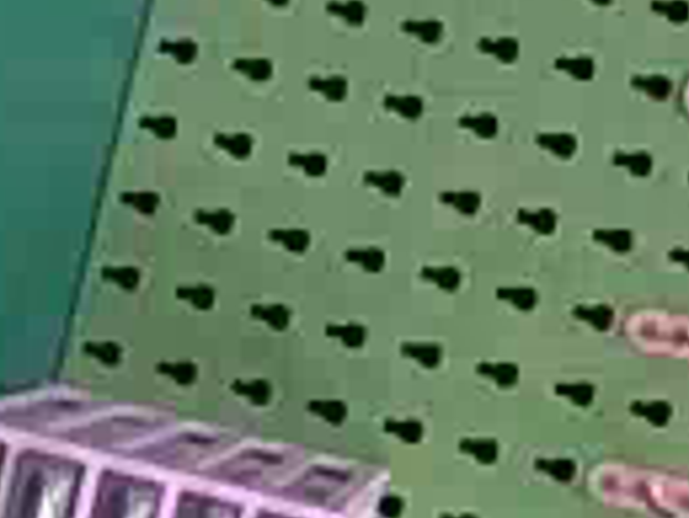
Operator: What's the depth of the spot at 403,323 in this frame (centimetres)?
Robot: I'd say 73.6 centimetres.
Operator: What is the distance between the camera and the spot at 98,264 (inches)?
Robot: 30.4 inches from the camera.
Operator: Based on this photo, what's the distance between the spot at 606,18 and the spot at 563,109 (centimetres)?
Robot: Roughly 6.4 centimetres.
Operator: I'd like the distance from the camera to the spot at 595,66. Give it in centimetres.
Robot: It's about 71.6 centimetres away.
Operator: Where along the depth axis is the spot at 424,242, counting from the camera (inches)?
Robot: Depth: 28.9 inches.
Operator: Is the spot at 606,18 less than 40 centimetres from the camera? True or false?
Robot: False.
